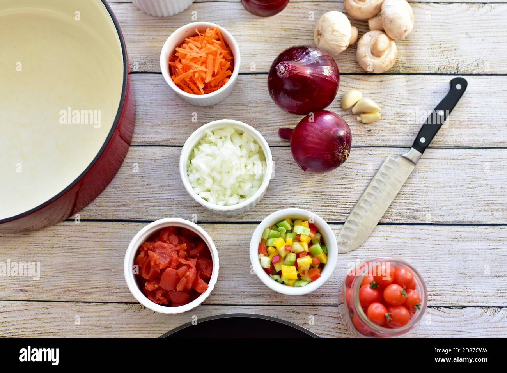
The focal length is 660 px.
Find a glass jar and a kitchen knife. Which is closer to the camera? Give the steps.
Glass jar: pixel (359, 312), depth ~ 65.1 cm
Kitchen knife: pixel (394, 175), depth ~ 71.7 cm
Comparison: 65.1 < 71.7
Closer to the camera: glass jar
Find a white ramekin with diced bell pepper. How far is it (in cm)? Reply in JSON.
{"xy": [293, 251], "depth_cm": 67.2}
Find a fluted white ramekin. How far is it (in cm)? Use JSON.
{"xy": [134, 253], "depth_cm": 67.0}
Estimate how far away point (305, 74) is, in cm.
66.3
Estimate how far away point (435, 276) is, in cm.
71.8
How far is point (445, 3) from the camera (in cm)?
74.3
